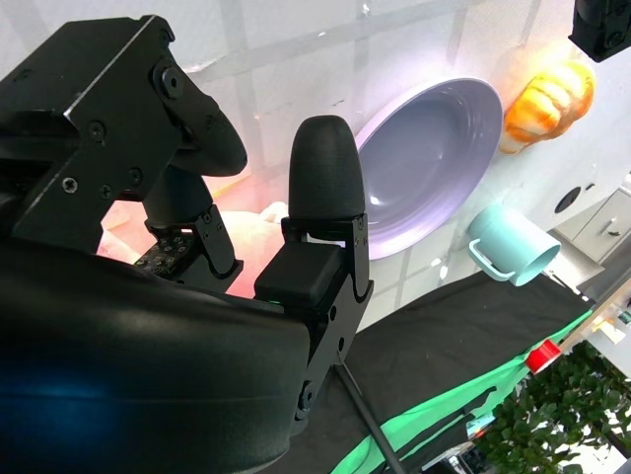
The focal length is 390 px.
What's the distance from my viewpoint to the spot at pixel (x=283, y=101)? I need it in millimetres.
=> Estimated at 260 mm.
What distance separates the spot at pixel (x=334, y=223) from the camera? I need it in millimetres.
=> 140 mm, roughly.
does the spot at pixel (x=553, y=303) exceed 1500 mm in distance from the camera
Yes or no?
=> No.
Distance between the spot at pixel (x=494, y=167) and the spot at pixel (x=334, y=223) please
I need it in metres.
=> I'd say 0.395 m.
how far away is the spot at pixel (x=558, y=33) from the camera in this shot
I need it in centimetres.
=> The depth is 36.3 cm.
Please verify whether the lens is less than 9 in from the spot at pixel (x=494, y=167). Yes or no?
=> No.
